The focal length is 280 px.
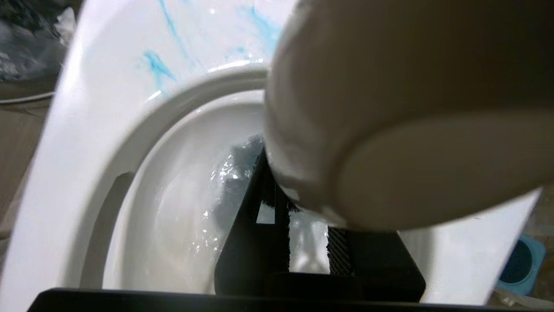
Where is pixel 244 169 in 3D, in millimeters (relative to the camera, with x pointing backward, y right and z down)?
(-382, -45, 19)

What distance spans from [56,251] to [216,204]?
0.603 feet

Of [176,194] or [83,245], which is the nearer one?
[83,245]

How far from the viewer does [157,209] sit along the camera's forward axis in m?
0.31

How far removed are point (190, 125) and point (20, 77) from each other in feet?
0.83

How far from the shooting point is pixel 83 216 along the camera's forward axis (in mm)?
211

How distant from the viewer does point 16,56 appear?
0.36 metres

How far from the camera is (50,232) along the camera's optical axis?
0.20m

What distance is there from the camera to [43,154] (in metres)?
0.20

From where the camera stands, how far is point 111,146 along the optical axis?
0.682 ft

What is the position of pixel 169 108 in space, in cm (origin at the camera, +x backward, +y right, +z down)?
(-22.8, -8.8, -3.9)

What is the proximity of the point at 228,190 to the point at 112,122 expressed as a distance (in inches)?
7.54

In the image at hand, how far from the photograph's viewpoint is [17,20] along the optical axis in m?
0.38

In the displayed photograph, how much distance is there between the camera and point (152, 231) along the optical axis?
1.034ft

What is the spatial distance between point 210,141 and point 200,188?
0.220ft

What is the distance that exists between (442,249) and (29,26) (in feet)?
1.88

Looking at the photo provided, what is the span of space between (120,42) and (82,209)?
5.07 inches

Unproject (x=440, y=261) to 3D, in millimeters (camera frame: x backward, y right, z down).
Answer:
(-230, 135, 88)

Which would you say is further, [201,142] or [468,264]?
[201,142]

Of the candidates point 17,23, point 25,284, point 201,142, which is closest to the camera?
point 25,284

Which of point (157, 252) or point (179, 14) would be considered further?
point (157, 252)

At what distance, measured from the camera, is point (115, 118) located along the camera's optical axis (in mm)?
208

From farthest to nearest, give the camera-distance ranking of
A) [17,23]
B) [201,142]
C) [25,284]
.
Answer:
[17,23] → [201,142] → [25,284]
